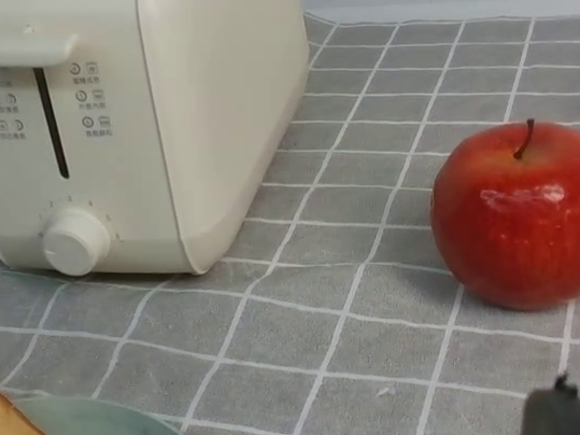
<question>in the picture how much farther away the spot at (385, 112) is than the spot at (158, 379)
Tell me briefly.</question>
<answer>Looks like 20.0cm.</answer>
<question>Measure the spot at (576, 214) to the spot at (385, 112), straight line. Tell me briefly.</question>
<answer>Best guess: 24.2cm.</answer>
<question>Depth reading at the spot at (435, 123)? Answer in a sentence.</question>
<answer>I'd say 61.3cm.</answer>
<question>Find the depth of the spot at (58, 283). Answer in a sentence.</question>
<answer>That's 49.6cm.</answer>
